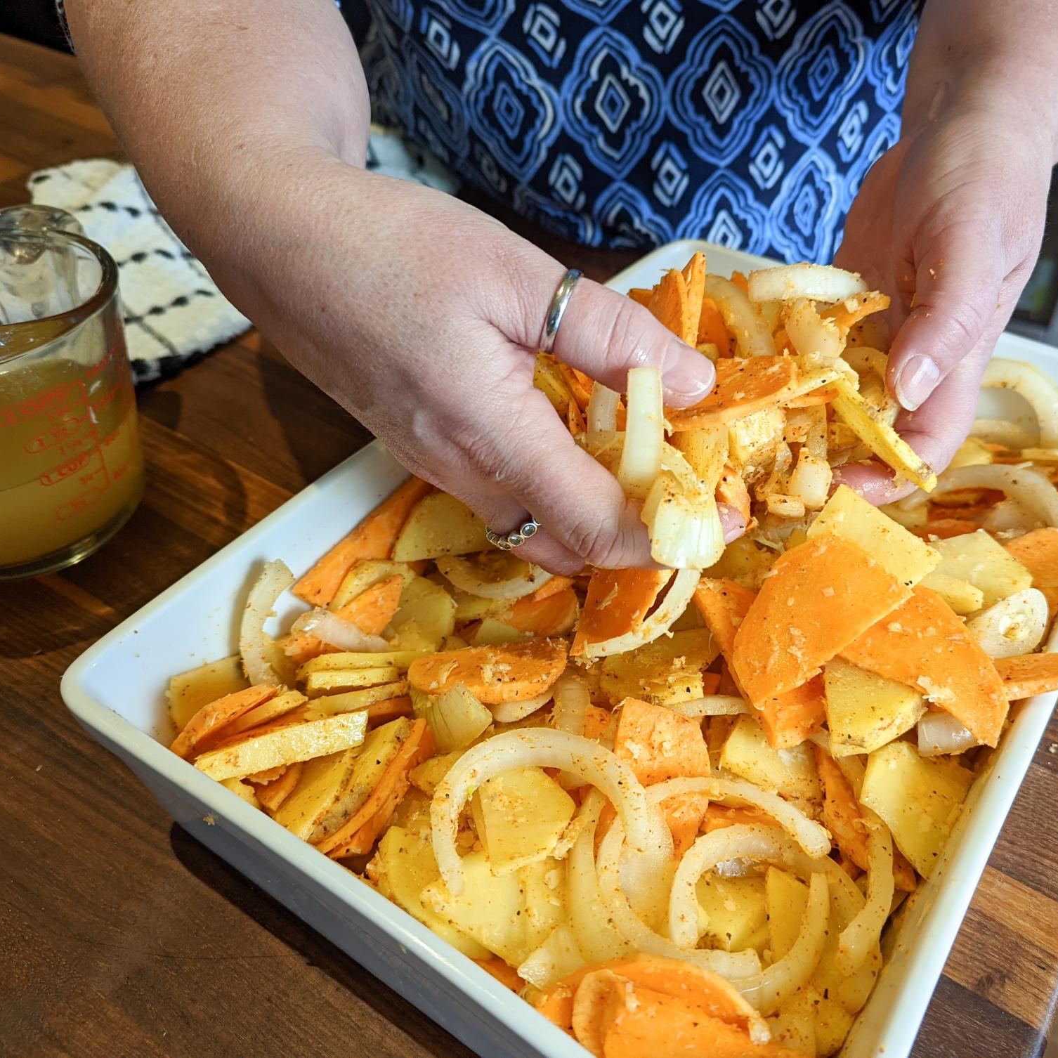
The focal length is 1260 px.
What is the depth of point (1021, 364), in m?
0.490
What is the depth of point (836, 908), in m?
0.352
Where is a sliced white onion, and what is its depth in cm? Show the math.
Pixel: (534, 756)
Endpoints: (433, 804), (629, 767)
Span in pixels = √((629 − 433)² + (804 − 767)²) = 199 px
Actual span ≈ 5.6 cm
Depth = focal length × actual span / span in pixels = 1260 × 5.6 / 199 = 35.5 cm
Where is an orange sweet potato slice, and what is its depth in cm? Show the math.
Pixel: (811, 612)
Endpoints: (735, 677), (870, 556)
Span in pixels = √((870 − 735)² + (677 − 556)²) = 181 px
Actual span ≈ 5.3 cm
Depth = focal length × actual span / span in pixels = 1260 × 5.3 / 181 = 36.9 cm
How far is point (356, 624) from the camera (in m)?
0.414
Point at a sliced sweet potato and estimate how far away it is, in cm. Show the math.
Pixel: (669, 983)
Endpoints: (556, 983), (753, 1009)
Span in pixels = √((753 − 556)² + (1009 − 983)²) = 199 px
Actual span ≈ 5.0 cm
Depth = focal length × actual span / span in pixels = 1260 × 5.0 / 199 = 31.7 cm
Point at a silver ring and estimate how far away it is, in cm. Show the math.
Pixel: (558, 308)
Endpoints: (541, 351), (573, 268)
Span in pixels = √((573 − 541)² + (351 − 268)²) = 89 px
Actual span ≈ 2.3 cm
Depth = focal length × actual span / span in pixels = 1260 × 2.3 / 89 = 32.6 cm
